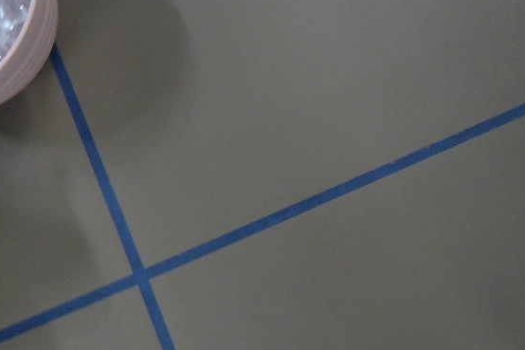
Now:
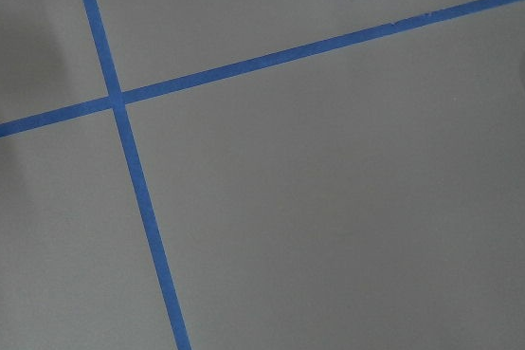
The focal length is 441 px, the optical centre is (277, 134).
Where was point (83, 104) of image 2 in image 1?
[111, 286]
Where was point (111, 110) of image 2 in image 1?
[137, 287]
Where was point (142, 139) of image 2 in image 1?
[168, 313]
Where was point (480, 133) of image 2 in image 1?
[499, 259]
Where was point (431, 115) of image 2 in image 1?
[446, 248]
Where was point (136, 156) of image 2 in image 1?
[164, 329]
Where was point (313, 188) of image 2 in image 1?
[338, 339]
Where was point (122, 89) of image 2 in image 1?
[145, 265]
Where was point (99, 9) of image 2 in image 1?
[116, 193]
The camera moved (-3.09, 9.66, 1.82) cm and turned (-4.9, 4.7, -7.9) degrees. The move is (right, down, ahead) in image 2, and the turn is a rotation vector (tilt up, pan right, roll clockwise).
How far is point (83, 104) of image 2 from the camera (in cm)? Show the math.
Match in image 1: (111, 286)
Lens distortion: small
Without the rotation = (111, 286) rotated by (4.9, -4.7, 7.9) degrees = (56, 223)
Parallax in y = 223 − 104 = 119 px
Pixels from centre = 223 − 134 = 89 px
Depth = (focal length × move down − pixels from centre × move ahead) / parallax = (441 × 9.66 − 89 × 1.82) / 119 = (4260.06 − 161.98) / 119 = 4098.08 / 119 = 34.4 cm
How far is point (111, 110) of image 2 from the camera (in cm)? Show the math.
Match in image 1: (137, 287)
Lens distortion: small
Without the rotation = (137, 287) rotated by (4.9, -4.7, 7.9) degrees = (82, 227)
Parallax in y = 227 − 110 = 117 px
Pixels from centre = 227 − 134 = 93 px
Depth = (focal length × move down − pixels from centre × move ahead) / parallax = (441 × 9.66 − 93 × 1.82) / 117 = (4260.06 − 169.26) / 117 = 4090.8 / 117 = 35.0 cm
